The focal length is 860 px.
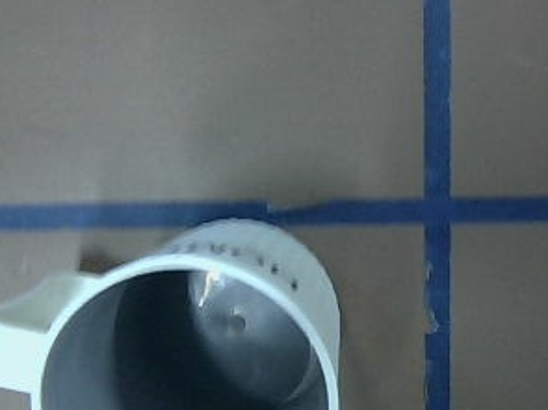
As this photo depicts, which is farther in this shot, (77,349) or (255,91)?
(255,91)

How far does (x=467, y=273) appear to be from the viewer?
319 mm

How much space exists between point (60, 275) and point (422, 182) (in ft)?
0.444

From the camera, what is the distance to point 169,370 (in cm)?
33.0

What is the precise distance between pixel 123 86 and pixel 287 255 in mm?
88

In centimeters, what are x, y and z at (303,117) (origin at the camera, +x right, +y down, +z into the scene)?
(1.1, -3.2, 32.0)

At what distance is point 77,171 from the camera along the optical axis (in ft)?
1.088

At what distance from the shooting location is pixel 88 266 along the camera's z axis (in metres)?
0.335

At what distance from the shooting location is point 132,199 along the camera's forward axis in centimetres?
33.0

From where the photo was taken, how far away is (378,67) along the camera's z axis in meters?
0.315

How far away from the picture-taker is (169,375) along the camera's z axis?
0.328 meters

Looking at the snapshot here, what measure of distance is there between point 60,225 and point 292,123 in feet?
0.312

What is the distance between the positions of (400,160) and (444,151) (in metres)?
0.017

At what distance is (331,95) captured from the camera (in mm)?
318

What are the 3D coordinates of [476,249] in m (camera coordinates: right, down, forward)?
(0.076, 0.017, 0.318)

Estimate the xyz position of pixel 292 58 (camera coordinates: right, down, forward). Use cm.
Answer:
(0.7, -5.3, 31.9)

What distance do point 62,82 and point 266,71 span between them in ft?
0.245

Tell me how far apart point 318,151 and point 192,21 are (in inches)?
2.56

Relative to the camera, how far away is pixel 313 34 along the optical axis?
0.317 meters

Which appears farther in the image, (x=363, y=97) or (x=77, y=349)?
(x=363, y=97)
